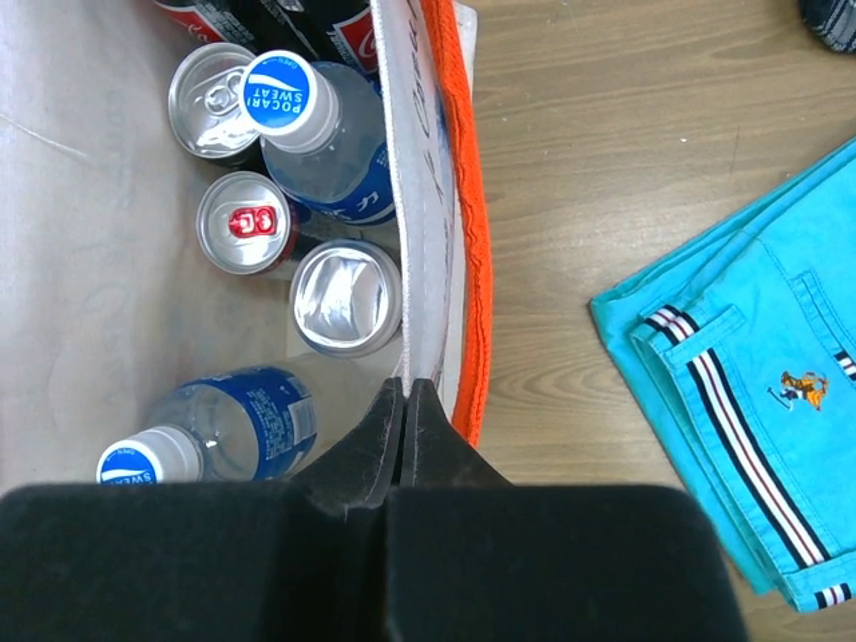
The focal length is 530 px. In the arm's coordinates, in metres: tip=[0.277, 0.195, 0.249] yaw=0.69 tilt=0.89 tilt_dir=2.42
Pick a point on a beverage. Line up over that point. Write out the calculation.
Beverage: at (345, 286)
Spot straight below the gripper: (485, 353)
Error right in the image ≈ -0.048 m
Error up in the image ≈ 0.037 m
Image right, in the arm's axes = (cos(yaw), sin(yaw)) = (cos(0.69), sin(0.69)) = (0.771, 0.637)
Image up, in the arm's axes = (-sin(yaw), cos(yaw)) = (-0.637, 0.771)
Move = error right × image right + error up × image up = -0.048 × (0.771, 0.637) + 0.037 × (-0.637, 0.771) = (-0.061, -0.002) m
New position = tip + move = (0.277, 0.195) + (-0.061, -0.002) = (0.216, 0.193) m
Distance to move = √((-0.061)² + (-0.002)²) = 0.061 m
Lined up before moving (within 0.02 m)? 0.061 ≥ 0.02, so no
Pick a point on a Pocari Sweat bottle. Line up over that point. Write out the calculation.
Pocari Sweat bottle: at (316, 114)
Spot straight below the gripper: (485, 353)
Error right in the image ≈ -0.039 m
Error up in the image ≈ 0.093 m
Image right, in the arm's axes = (cos(yaw), sin(yaw)) = (cos(0.69), sin(0.69)) = (0.771, 0.637)
Image up, in the arm's axes = (-sin(yaw), cos(yaw)) = (-0.637, 0.771)
Move = error right × image right + error up × image up = -0.039 × (0.771, 0.637) + 0.093 × (-0.637, 0.771) = (-0.089, 0.047) m
New position = tip + move = (0.277, 0.195) + (-0.089, 0.047) = (0.188, 0.242) m
Distance to move = √((-0.089)² + 0.047²) = 0.101 m
Lined up before moving (within 0.02 m)? 0.101 ≥ 0.02, so no
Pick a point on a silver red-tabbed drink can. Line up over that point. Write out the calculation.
Silver red-tabbed drink can: at (248, 226)
Spot straight below the gripper: (485, 353)
Error right in the image ≈ -0.105 m
Error up in the image ≈ 0.070 m
Image right, in the arm's axes = (cos(yaw), sin(yaw)) = (cos(0.69), sin(0.69)) = (0.771, 0.637)
Image up, in the arm's axes = (-sin(yaw), cos(yaw)) = (-0.637, 0.771)
Move = error right × image right + error up × image up = -0.105 × (0.771, 0.637) + 0.070 × (-0.637, 0.771) = (-0.126, -0.013) m
New position = tip + move = (0.277, 0.195) + (-0.126, -0.013) = (0.151, 0.182) m
Distance to move = √((-0.126)² + (-0.013)²) = 0.127 m
Lined up before moving (within 0.02 m)? 0.127 ≥ 0.02, so no
